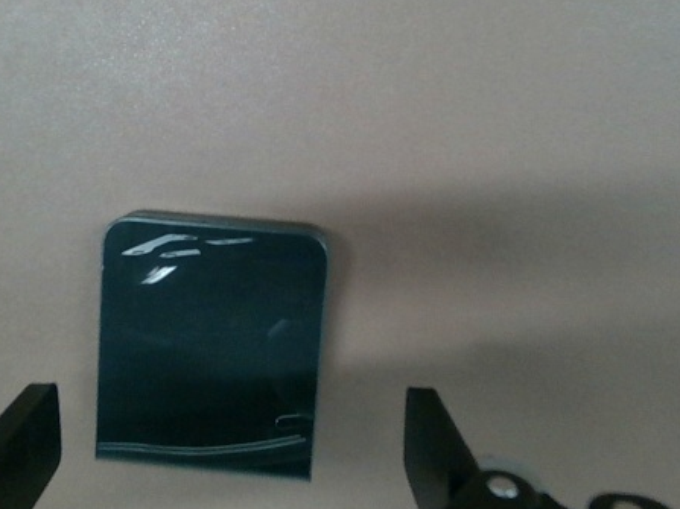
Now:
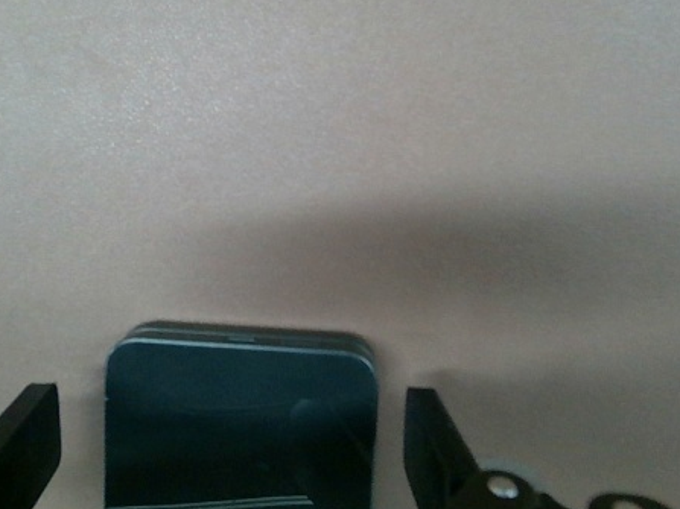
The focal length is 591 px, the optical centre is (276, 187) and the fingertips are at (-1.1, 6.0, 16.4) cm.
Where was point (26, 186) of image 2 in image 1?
[35, 90]
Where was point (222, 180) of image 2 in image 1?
[207, 92]
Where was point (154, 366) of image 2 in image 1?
[144, 242]
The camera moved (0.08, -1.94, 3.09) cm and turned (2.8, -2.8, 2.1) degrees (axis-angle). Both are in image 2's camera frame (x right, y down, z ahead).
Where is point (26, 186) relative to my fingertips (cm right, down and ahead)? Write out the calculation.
Match in image 1: (35, 90)
Lens distortion: small
Without the rotation = (35, 90) rotated by (-2.8, 2.8, -2.1) degrees = (67, 129)
Parallax in y = 129 − 186 = -57 px
Pixels from centre = 129 − 187 = -58 px
Depth = (focal length × move down − pixels from centre × move ahead) ÷ parallax = (591 × (-1.94) − (-58) × 3.09) ÷ (-57) = (-1146.54 − (-179.22)) ÷ (-57) = -967.32 ÷ (-57) = 17.0 cm
Right of the camera = (x − centre x) × depth ÷ focal length = (26 − 276) × 17.0 ÷ 591 = -7.2 cm
Down from the camera = (y − centre y) × depth ÷ focal length = (186 − 187) × 17.0 ÷ 591 = 0.0 cm
Offset = (right, down, depth) − fingertips = (-7.2, 0.0, 17.0) − (-1.1, 6.0, 16.4) = (-6.1, -6.0, 0.6) cm
Would the fingertips close on that exact spot? no
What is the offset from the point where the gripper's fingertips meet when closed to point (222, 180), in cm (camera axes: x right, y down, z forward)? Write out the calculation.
Match in image 1: (207, 92)
Lens distortion: small
Without the rotation = (207, 92) rotated by (-2.8, 2.8, -2.1) degrees = (234, 124)
Parallax in y = 124 − 180 = -56 px
Pixels from centre = 124 − 187 = -63 px
Depth = (focal length × move down − pixels from centre × move ahead) ÷ parallax = (591 × (-1.94) − (-63) × 3.09) ÷ (-56) = (-1146.54 − (-194.67)) ÷ (-56) = -951.87 ÷ (-56) = 17.0 cm
Right of the camera = (x − centre x) × depth ÷ focal length = (222 − 276) × 17.0 ÷ 591 = -1.6 cm
Down from the camera = (y − centre y) × depth ÷ focal length = (180 − 187) × 17.0 ÷ 591 = -0.2 cm
Offset = (right, down, depth) − fingertips = (-1.6, -0.2, 17.0) − (-1.1, 6.0, 16.4) = (-0.5, -6.2, 0.6) cm
Would the fingertips close on that exact spot? no
